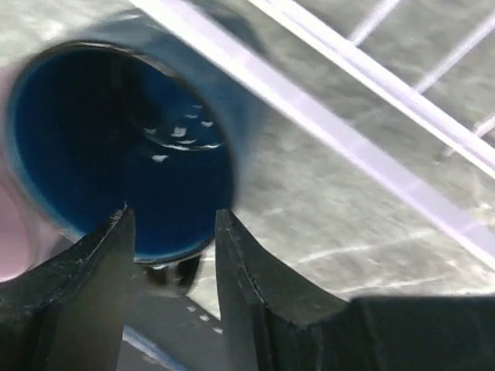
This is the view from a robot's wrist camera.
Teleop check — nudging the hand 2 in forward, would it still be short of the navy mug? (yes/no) yes
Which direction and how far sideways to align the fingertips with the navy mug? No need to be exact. left: 1 in
